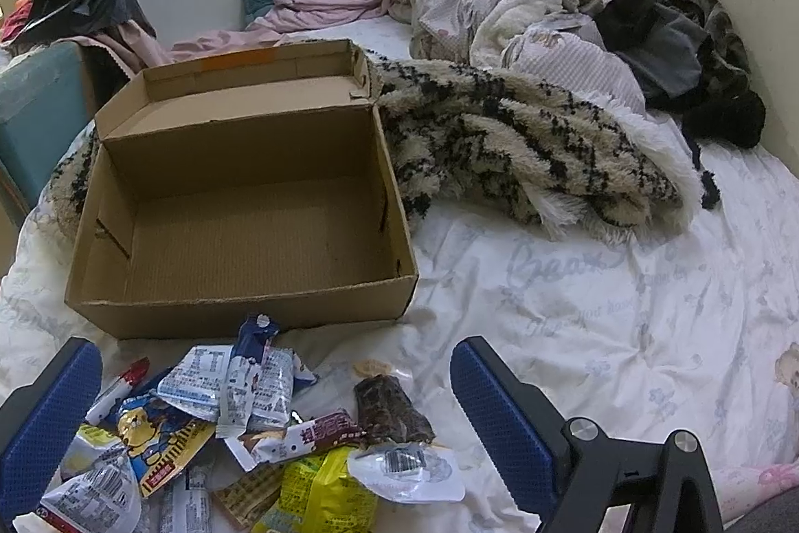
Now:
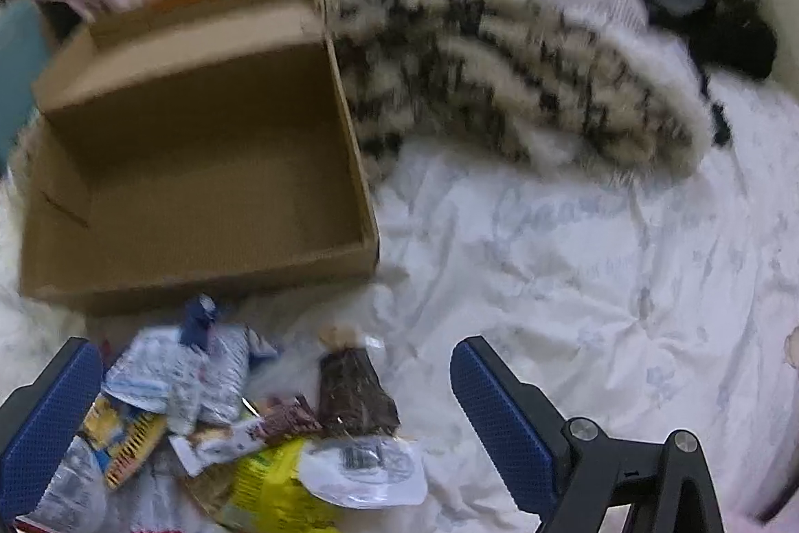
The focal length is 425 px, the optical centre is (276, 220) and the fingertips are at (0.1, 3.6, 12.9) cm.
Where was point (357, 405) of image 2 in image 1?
[394, 420]
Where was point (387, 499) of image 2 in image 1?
[430, 496]
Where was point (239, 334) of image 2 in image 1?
[286, 355]
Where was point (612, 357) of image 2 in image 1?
[617, 382]
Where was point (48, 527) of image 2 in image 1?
[81, 526]
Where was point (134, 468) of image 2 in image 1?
[171, 476]
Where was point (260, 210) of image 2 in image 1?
[299, 253]
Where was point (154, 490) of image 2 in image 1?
[188, 501]
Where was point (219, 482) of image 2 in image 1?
[258, 493]
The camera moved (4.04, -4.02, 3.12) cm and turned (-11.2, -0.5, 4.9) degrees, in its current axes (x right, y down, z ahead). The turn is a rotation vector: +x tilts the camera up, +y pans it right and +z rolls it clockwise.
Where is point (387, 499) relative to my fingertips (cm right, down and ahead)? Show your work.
Match in image 1: (430, 496)
Lens distortion: significant, but it mostly cancels in the depth
With the camera's turn undone = (430, 496) rotated by (11.2, 0.5, -4.9) degrees = (437, 378)
Parallax in y = 378 − 499 = -121 px
Pixels from centre = 378 − 220 = 158 px
Depth = (focal length × move down − pixels from centre × move ahead) ÷ parallax = (425 × (-4.02) − 158 × 3.12) ÷ (-121) = (-1708.5 − 492.96) ÷ (-121) = -2201.46 ÷ (-121) = 18.2 cm
Right of the camera ≈ 5.9 cm
Down from the camera ≈ 14.6 cm
Offset = (right, down, depth) − fingertips = (5.9, 14.6, 18.2) − (0.1, 3.6, 12.9) = (5.8, 11.0, 5.3) cm
Would closing now pinch that exact spot? no
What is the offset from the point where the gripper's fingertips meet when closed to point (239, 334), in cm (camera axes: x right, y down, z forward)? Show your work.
Match in image 1: (286, 355)
Lens distortion: small
With the camera's turn undone = (286, 355) rotated by (11.2, 0.5, -4.9) degrees = (297, 267)
Parallax in y = 267 − 334 = -67 px
Pixels from centre = 267 − 220 = 47 px
Depth = (focal length × move down − pixels from centre × move ahead) ÷ parallax = (425 × (-4.02) − 47 × 3.12) ÷ (-67) = (-1708.5 − 146.64) ÷ (-67) = -1855.14 ÷ (-67) = 27.7 cm
Right of the camera ≈ -2.5 cm
Down from the camera ≈ 7.7 cm
Offset = (right, down, depth) − fingertips = (-2.5, 7.7, 27.7) − (0.1, 3.6, 12.9) = (-2.6, 4.1, 14.8) cm
Would closing now pinch that exact spot? no
